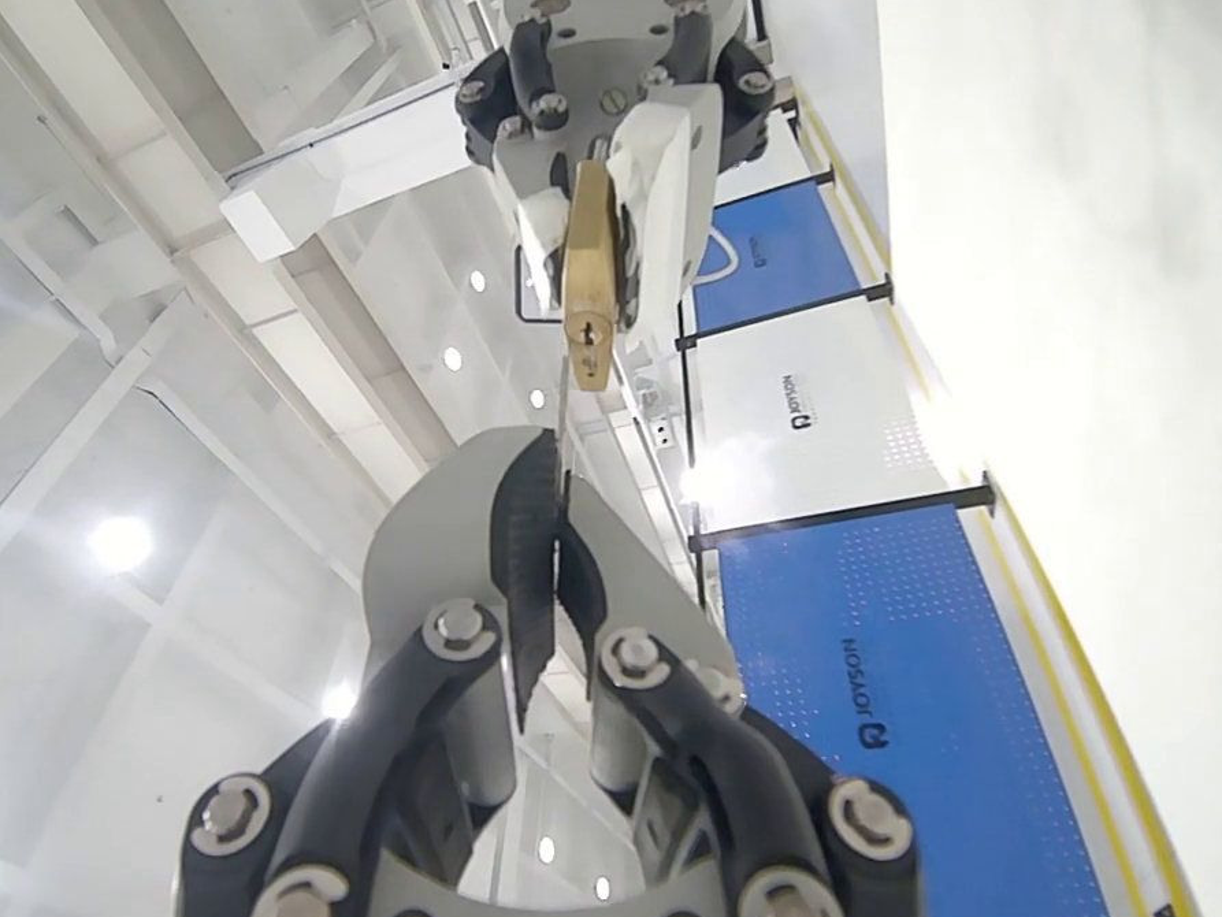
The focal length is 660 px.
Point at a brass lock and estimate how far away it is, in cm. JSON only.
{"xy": [589, 274], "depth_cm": 14.5}
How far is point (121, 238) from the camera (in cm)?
298.5
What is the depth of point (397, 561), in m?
0.099
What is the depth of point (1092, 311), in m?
0.319
